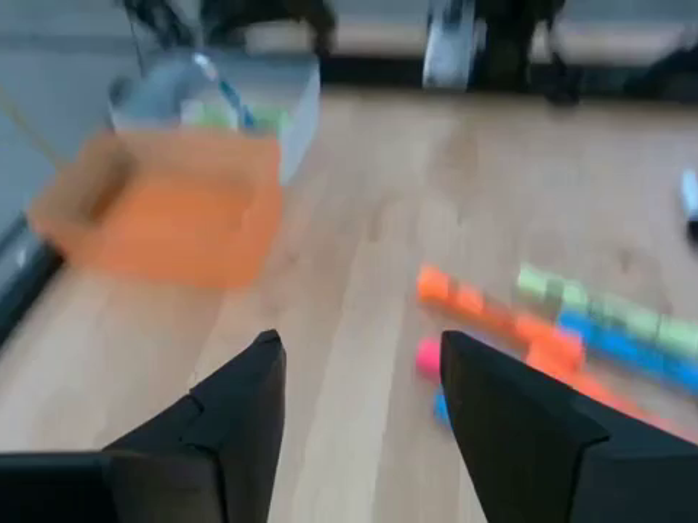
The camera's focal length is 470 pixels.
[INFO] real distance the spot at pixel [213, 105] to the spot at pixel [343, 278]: 29.1 centimeters.
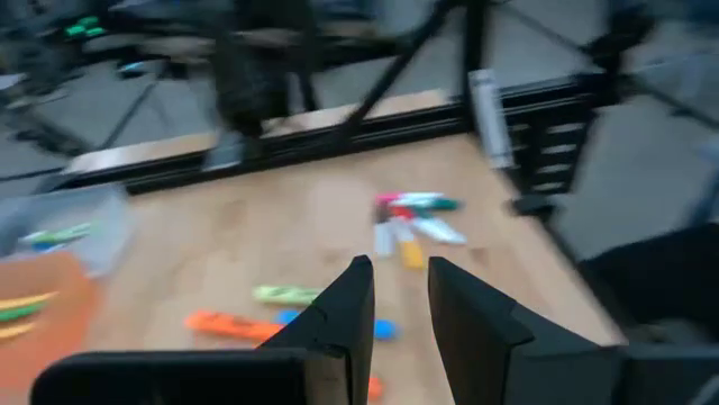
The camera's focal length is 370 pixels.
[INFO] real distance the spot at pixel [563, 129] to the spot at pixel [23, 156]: 346.0 centimeters.
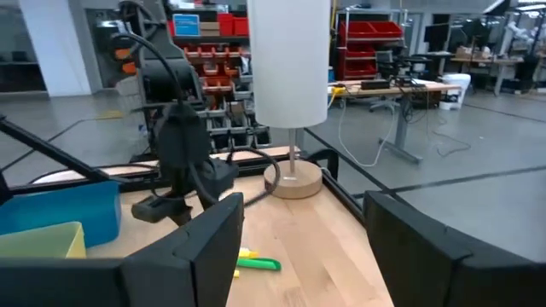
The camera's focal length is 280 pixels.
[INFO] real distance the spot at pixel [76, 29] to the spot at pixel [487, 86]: 724.0 centimeters.
